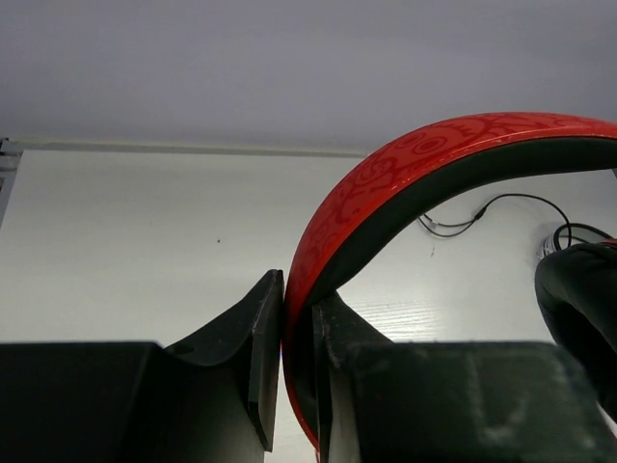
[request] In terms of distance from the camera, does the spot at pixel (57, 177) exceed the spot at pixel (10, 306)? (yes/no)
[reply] yes
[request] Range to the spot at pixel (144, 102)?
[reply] 55.4 centimeters
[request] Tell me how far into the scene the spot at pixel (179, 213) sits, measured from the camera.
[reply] 58.1 centimeters
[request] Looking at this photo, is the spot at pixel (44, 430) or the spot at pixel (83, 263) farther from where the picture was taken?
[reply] the spot at pixel (83, 263)
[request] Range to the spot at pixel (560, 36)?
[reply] 50.9 centimeters
